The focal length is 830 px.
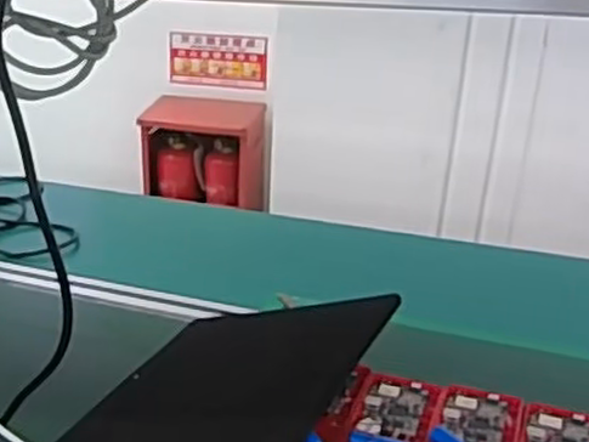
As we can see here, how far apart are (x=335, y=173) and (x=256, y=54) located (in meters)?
0.500

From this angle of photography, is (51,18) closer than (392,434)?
No

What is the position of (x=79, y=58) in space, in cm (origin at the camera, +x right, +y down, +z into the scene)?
(-20.3, -15.4, 77.1)

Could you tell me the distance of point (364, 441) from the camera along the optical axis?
0.662 m

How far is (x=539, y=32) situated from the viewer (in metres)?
1.968

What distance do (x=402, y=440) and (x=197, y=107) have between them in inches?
76.23

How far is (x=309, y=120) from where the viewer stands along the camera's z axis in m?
2.198

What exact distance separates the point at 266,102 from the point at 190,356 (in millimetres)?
1721

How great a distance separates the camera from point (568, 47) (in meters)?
1.959

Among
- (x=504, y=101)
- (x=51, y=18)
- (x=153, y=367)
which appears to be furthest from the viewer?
(x=504, y=101)

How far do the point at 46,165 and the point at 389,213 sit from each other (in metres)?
0.922

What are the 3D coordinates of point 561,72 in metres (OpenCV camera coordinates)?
(0.575, -0.325, 1.974)

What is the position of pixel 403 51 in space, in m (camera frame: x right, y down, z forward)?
(0.253, -0.406, 2.091)

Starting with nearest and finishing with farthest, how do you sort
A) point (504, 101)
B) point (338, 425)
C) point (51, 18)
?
point (338, 425), point (51, 18), point (504, 101)

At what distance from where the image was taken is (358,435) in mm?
665

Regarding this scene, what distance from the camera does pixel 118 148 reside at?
7.748 feet

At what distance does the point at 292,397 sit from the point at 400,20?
5.105ft

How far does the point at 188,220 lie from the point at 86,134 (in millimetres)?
1083

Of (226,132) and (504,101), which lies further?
(226,132)

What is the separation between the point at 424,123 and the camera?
2.141m

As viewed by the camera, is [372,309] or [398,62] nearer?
[372,309]

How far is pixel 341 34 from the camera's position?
210.1 centimetres

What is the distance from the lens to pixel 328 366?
2.264 feet
